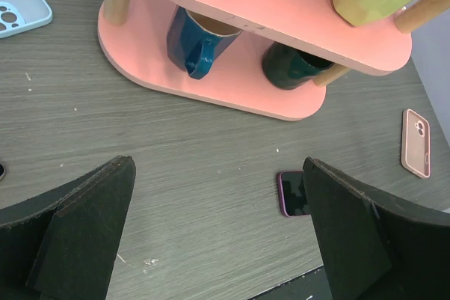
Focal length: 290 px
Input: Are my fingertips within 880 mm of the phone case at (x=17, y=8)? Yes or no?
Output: Yes
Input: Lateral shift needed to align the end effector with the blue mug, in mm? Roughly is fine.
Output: left by 25
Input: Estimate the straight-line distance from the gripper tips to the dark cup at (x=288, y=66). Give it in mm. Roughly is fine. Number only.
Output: 322
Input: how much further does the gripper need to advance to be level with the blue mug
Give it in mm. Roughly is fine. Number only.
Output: 208
